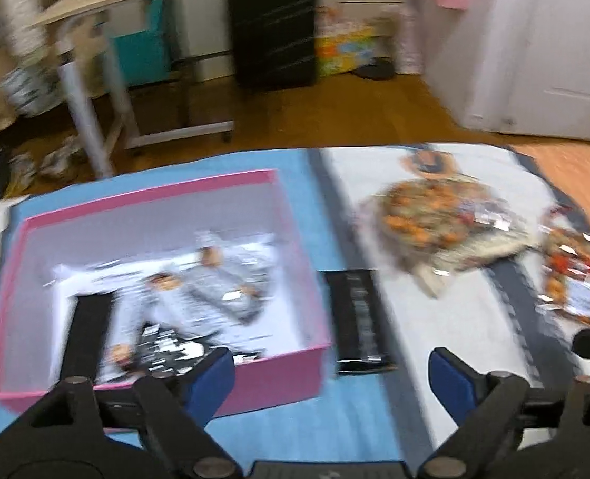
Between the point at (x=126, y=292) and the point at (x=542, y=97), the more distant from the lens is the point at (x=542, y=97).
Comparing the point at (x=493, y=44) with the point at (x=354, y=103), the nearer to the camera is the point at (x=493, y=44).
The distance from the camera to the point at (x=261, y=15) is 1.29m.
